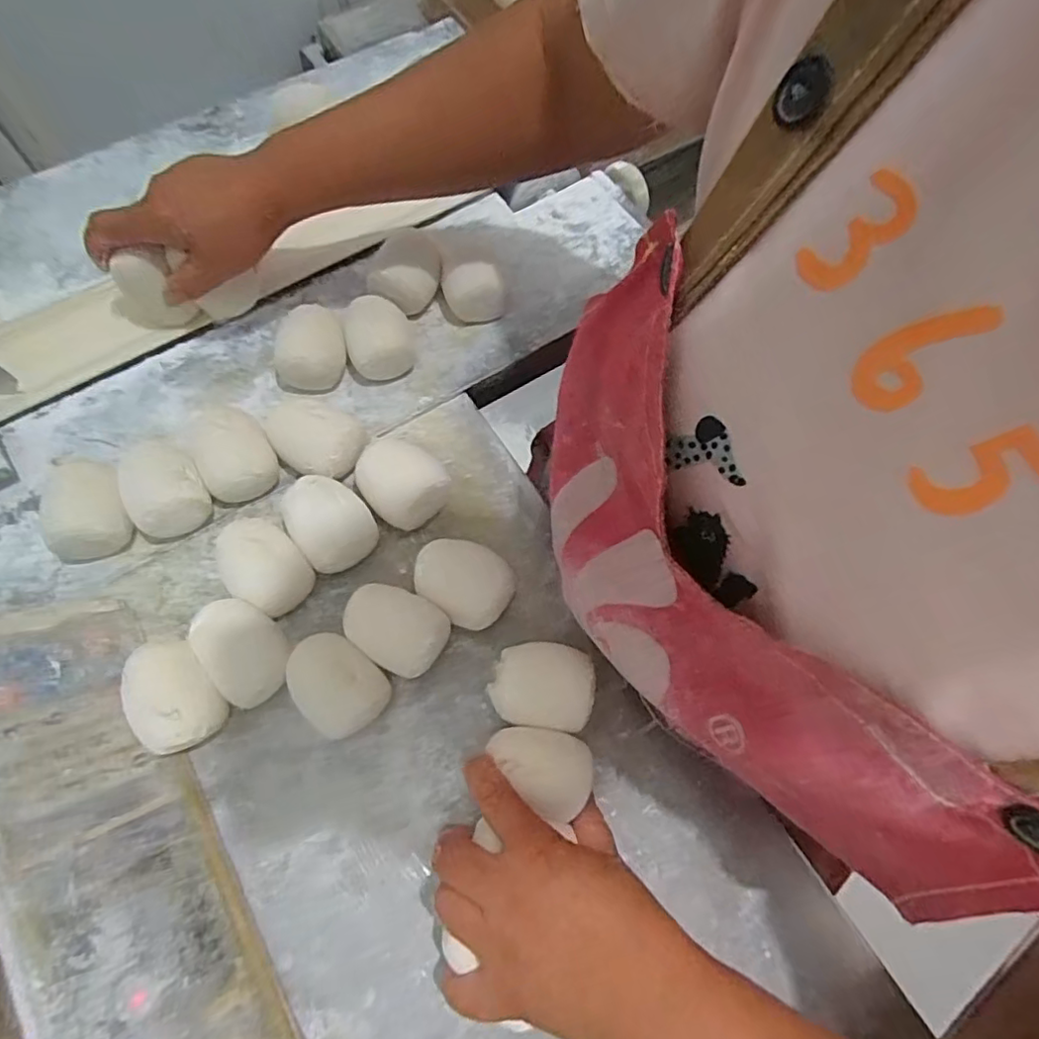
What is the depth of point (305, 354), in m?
0.430
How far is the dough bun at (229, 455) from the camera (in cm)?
41.4
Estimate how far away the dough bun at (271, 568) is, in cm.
39.0
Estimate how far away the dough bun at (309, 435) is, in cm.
42.0
